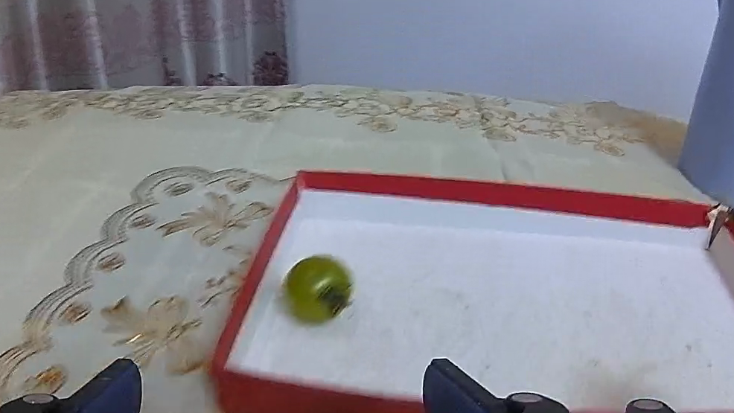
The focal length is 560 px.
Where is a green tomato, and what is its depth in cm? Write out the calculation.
Position in the image: (318, 285)
Edge pixels: (285, 299), (351, 278)
Size in the image = sqrt((351 - 285)**2 + (299 - 278)**2) = 69 px
True size ~ 3.5 cm
Distance from the camera = focal length * true size / size in the image = 560 * 3.5 / 69 = 28.4 cm
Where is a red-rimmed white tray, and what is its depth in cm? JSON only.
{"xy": [595, 302], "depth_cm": 28.9}
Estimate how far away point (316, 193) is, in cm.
37.2
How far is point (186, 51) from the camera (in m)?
1.177
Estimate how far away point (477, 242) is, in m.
0.345
